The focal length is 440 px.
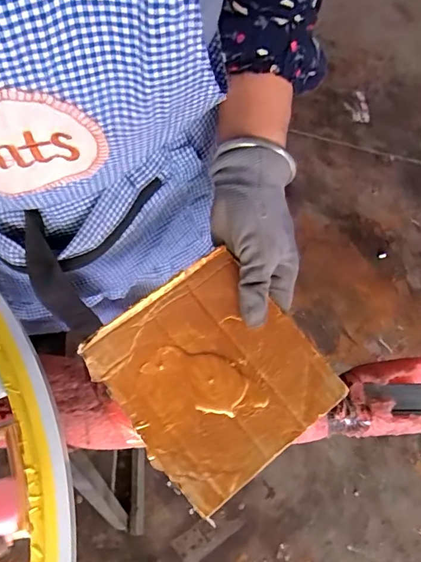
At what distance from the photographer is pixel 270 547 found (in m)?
1.104

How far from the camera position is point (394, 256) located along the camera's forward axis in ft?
5.060

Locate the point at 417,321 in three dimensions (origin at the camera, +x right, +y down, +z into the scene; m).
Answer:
(0.676, 0.139, 1.453)

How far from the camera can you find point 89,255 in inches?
14.93

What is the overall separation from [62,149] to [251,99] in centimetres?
17.1

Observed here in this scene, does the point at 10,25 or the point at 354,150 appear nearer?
the point at 10,25

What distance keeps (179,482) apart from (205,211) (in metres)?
0.283

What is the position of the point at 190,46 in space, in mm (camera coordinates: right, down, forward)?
(-10, -107, 218)

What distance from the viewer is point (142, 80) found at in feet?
0.740

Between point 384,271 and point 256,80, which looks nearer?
point 256,80

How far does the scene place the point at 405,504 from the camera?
1.197 meters

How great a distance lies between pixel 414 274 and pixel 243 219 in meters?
1.315

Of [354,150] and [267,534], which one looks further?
[354,150]

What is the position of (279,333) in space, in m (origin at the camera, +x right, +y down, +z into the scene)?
(0.057, 0.044, 0.360)

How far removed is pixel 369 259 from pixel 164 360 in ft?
4.322

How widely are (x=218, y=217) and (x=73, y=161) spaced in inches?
5.65

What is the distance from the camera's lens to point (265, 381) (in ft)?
1.125

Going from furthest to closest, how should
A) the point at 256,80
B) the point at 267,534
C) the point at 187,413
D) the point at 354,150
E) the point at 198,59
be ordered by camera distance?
the point at 354,150 > the point at 267,534 > the point at 256,80 > the point at 187,413 > the point at 198,59

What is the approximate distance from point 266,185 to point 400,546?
4.104 ft

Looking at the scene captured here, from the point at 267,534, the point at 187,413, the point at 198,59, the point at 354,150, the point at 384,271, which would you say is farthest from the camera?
the point at 354,150

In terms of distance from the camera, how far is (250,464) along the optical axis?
31.7cm

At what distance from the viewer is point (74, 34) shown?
0.671 ft

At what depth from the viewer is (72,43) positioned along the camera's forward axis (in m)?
0.207
